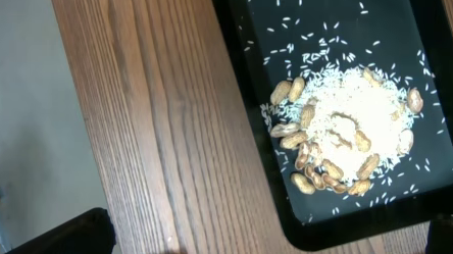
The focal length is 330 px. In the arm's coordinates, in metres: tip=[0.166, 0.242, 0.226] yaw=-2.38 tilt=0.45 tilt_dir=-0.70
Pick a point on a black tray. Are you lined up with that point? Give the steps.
Black tray: at (318, 227)
Spot straight below the gripper: (282, 142)
Error right in the image ≈ 0.037 m
Error up in the image ≈ -0.085 m
Image right, in the arm's axes = (cos(yaw), sin(yaw)) = (cos(-2.38), sin(-2.38)) = (-0.724, -0.690)
Image up, in the arm's axes = (-sin(yaw), cos(yaw)) = (0.690, -0.724)
Move = error right * image right + error up * image up = 0.037 * (-0.724, -0.690) + (-0.085) * (0.690, -0.724) = (-0.085, 0.036) m
New position = tip + move = (0.166, 0.242) + (-0.085, 0.036) = (0.081, 0.278) m
Distance to move = sqrt((-0.085)^2 + 0.036^2) = 0.092 m
Lined up (within 0.02 m)? 0.092 >= 0.02, so no
